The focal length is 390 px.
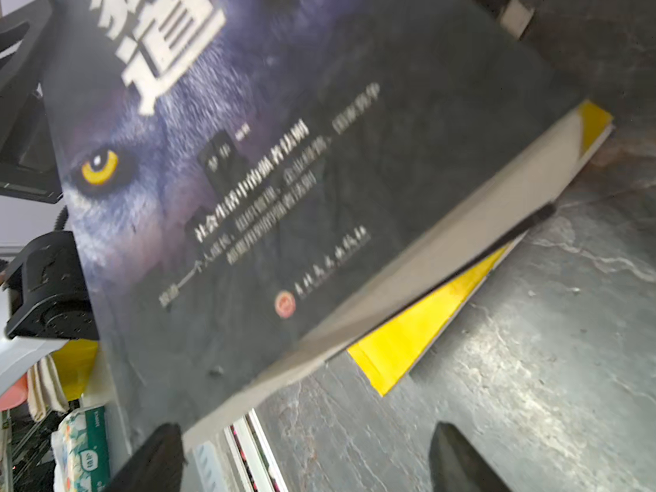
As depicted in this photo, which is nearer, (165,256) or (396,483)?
(165,256)

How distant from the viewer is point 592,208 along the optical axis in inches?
5.88

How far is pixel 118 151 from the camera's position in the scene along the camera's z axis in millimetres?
147

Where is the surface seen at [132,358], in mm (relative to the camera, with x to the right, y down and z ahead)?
(-66, 35, 131)

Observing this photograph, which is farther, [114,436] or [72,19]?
[114,436]

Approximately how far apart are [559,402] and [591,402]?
0.011 metres

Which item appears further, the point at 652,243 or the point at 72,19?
the point at 72,19

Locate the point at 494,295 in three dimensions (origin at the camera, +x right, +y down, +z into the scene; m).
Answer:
(0.071, 0.019, 0.177)

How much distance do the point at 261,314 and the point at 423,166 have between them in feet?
0.184

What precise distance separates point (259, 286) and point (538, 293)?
0.116 m

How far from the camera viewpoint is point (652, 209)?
0.450ft

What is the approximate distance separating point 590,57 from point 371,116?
0.105 meters

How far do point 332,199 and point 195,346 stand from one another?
0.059m

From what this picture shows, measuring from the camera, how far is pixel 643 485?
0.143 m

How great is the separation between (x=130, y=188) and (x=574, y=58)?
173 millimetres

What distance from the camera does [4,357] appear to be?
330mm

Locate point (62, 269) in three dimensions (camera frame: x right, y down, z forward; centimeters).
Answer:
(-22.6, 1.8, 32.3)

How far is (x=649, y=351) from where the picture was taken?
0.459ft

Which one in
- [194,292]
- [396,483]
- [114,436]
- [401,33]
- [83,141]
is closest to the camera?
[401,33]

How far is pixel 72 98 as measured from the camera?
0.537 ft

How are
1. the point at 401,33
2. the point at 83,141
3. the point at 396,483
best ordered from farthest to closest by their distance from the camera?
1. the point at 396,483
2. the point at 83,141
3. the point at 401,33

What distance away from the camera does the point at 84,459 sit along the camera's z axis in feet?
2.001

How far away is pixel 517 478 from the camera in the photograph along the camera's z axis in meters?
0.174
